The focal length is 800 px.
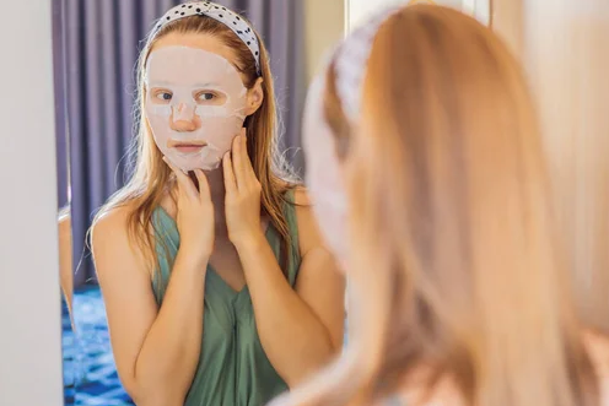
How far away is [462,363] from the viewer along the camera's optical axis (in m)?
0.89

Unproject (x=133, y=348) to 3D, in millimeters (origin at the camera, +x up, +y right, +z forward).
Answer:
(-265, -310, 1440)

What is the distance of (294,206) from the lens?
1434 mm

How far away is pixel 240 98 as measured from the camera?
1.43 meters

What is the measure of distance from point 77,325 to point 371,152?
2.56ft

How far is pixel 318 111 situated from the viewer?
45.7 inches

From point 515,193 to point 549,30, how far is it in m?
0.60

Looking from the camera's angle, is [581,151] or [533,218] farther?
[581,151]

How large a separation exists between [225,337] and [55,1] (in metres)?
0.69

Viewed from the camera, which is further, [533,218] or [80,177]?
[80,177]

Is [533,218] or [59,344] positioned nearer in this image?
[533,218]

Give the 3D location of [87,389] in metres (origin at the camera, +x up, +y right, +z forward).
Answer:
(-0.35, -0.41, 1.48)

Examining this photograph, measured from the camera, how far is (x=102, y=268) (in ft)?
4.77

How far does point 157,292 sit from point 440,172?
70 cm

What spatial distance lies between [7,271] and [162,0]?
606 millimetres

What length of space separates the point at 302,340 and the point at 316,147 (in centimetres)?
41

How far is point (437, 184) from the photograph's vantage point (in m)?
0.91

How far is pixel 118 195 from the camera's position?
1456 mm

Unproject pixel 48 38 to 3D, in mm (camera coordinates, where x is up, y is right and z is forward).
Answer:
(314, -489, 1529)

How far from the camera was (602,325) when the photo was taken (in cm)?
136

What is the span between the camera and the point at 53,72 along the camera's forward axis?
1.46m
